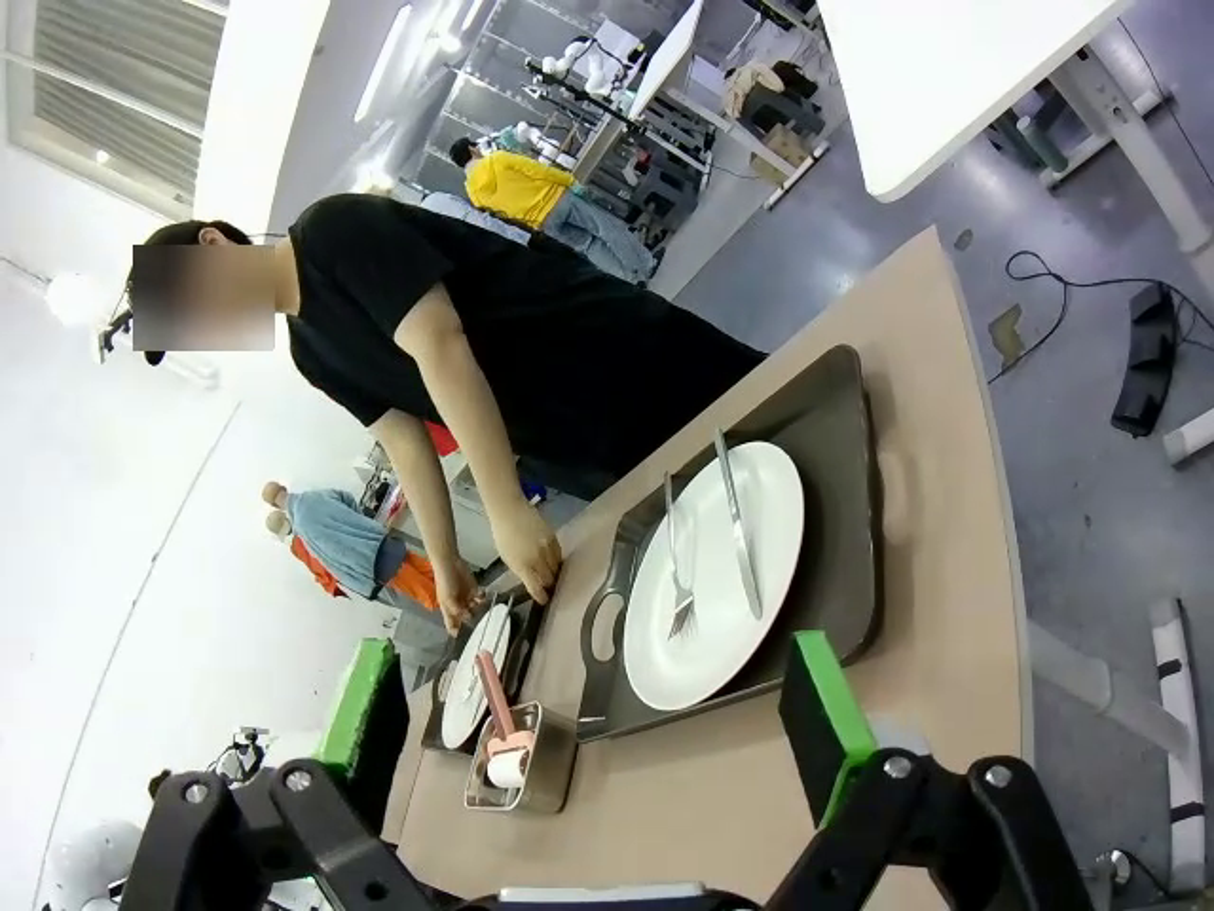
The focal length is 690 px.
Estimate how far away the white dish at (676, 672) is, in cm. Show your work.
True size ≈ 25.4 cm
Edge pixels: (661, 709), (768, 442)
Size in pixels = √((768 − 661)² + (709 − 442)²) = 288 px
Distance = focal length × true size ÷ size in pixels = 690 × 25.4 ÷ 288 = 60.9 cm
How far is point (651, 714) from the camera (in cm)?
60.8
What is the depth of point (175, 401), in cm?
452.2
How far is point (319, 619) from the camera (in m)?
4.593
